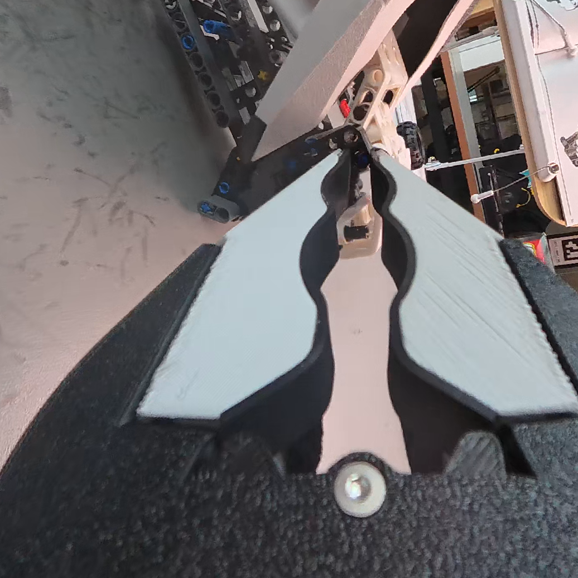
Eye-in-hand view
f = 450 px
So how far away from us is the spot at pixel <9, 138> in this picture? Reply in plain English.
About 129mm from the camera.
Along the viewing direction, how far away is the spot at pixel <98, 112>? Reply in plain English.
Its depth is about 153mm.
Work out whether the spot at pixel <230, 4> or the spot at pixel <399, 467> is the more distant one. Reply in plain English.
the spot at pixel <399, 467>
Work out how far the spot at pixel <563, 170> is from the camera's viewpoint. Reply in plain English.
Around 439mm.
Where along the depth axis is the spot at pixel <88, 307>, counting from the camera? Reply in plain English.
It's roughly 147mm from the lens.
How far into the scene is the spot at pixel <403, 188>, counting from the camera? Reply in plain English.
107mm, roughly.
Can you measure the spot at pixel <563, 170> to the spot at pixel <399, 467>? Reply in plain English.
Best guess: 348mm.
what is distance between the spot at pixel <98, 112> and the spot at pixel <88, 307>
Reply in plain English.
Best guess: 63mm.
